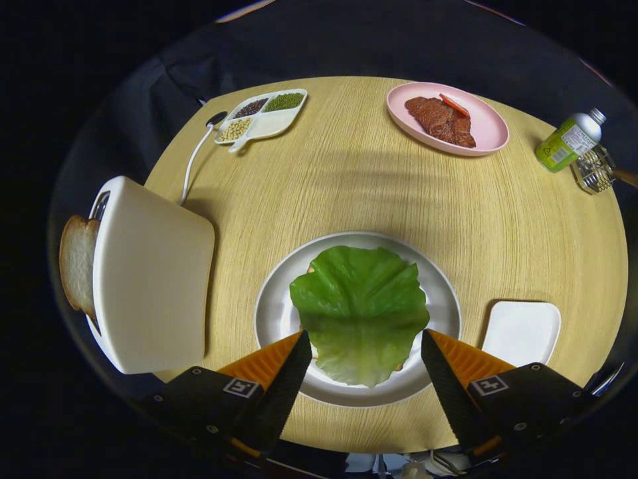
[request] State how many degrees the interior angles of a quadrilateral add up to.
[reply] 360 degrees
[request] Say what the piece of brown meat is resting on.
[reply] a pink plate
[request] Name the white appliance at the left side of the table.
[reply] a toaster
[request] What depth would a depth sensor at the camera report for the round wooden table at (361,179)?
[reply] 25.8 centimetres
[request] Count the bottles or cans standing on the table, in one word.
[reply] One
